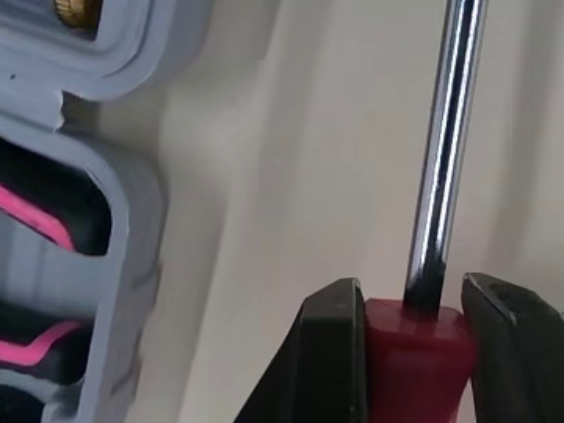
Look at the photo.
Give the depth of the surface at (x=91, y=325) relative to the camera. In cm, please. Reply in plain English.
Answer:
Relative to the camera, the surface at (x=91, y=325) sits at a depth of 14.0 cm.
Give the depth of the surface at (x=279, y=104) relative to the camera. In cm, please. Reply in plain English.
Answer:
Relative to the camera, the surface at (x=279, y=104) sits at a depth of 12.2 cm.
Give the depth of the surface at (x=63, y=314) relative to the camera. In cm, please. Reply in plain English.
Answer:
Relative to the camera, the surface at (x=63, y=314) sits at a depth of 14.1 cm.
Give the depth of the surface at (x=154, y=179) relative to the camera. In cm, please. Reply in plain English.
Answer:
Relative to the camera, the surface at (x=154, y=179) sits at a depth of 13.0 cm.
